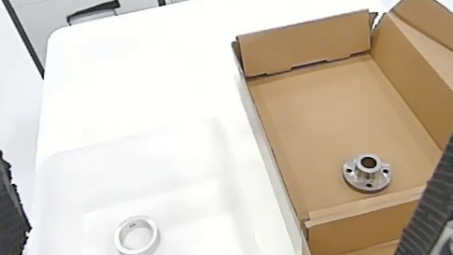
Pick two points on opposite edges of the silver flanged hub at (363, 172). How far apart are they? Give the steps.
Actual span ≈ 5.6 cm
Edges: (343, 172), (390, 172)
Span in the image = 390 − 343 = 47 px
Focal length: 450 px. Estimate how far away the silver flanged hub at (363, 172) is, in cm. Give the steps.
Depth = focal length × actual span / span in the image = 450 × 5.6 / 47 = 53.6 cm
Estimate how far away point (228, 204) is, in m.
0.53
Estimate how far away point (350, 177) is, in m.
0.53
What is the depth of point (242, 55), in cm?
65.4
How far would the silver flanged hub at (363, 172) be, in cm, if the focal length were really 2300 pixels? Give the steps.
Depth = focal length × actual span / span in the image = 2300 × 5.6 / 47 = 274.0 cm
